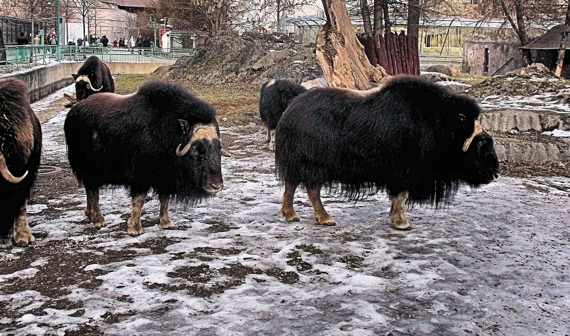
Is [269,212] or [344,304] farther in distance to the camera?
[269,212]

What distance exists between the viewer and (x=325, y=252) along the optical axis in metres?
6.08

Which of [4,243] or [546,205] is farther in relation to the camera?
[546,205]

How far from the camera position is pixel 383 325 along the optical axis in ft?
14.9

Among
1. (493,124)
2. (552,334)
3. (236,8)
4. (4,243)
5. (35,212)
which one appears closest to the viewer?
(552,334)

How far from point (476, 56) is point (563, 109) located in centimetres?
1815

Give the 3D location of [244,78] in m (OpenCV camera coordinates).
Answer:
(-1.57, -3.44, 25.32)

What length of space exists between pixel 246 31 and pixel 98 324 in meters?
29.4

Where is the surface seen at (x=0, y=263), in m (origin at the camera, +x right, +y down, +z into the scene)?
(-2.44, 0.82, 5.66)

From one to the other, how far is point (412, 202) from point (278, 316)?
284 centimetres

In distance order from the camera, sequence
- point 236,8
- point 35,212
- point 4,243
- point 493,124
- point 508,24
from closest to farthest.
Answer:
point 4,243
point 35,212
point 493,124
point 236,8
point 508,24

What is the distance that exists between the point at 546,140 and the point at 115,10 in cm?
6300

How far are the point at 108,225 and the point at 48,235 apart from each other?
0.64 meters

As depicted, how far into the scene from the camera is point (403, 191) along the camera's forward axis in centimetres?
680

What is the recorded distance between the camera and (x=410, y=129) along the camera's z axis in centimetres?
664

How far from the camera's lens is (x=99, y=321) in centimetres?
453

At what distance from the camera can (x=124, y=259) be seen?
582 cm

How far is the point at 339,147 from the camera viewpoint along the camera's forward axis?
6.69 m

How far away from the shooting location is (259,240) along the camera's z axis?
21.1 feet

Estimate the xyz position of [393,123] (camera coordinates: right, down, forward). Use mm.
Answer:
(1084, -442, 6636)

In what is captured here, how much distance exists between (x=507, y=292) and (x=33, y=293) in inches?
143

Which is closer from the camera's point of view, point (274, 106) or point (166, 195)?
point (166, 195)

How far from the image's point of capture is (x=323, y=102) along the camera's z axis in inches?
268
